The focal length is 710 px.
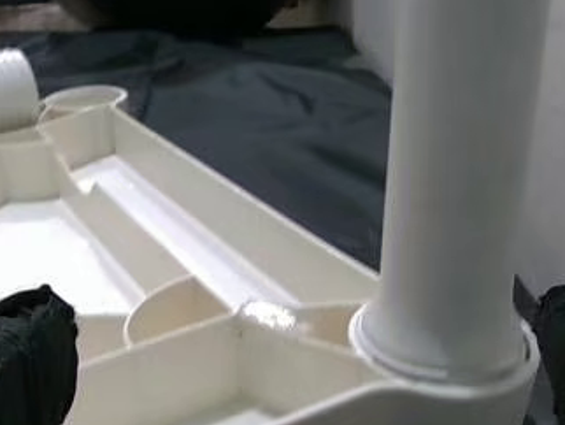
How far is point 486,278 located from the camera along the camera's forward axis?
0.181 m

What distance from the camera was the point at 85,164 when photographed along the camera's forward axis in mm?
431

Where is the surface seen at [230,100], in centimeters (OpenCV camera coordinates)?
(-4.1, -8.6, 56.0)

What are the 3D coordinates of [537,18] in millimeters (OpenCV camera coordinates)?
(55, -42, 160)

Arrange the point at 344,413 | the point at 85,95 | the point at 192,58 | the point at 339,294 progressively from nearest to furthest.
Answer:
the point at 344,413, the point at 339,294, the point at 85,95, the point at 192,58

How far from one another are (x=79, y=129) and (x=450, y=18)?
0.316 metres

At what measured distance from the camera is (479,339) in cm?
18.6

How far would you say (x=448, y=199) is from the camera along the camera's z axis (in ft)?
0.572

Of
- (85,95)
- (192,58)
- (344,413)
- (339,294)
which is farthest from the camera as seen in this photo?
(192,58)

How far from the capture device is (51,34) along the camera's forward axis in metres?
0.824

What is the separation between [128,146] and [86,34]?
43.7cm

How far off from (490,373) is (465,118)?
2.67 inches

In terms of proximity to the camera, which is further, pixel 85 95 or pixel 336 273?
pixel 85 95

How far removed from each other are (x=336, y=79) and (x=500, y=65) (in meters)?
0.446

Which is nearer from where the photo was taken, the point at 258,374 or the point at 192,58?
the point at 258,374

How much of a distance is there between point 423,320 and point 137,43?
2.104 feet

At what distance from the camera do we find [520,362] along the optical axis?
0.194 m

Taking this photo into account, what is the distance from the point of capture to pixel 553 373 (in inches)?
3.88

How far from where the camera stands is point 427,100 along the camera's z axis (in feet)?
0.553

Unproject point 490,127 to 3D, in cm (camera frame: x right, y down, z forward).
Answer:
(4.7, -1.9, 16.6)

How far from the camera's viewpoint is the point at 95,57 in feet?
2.375

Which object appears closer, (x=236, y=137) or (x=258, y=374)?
(x=258, y=374)
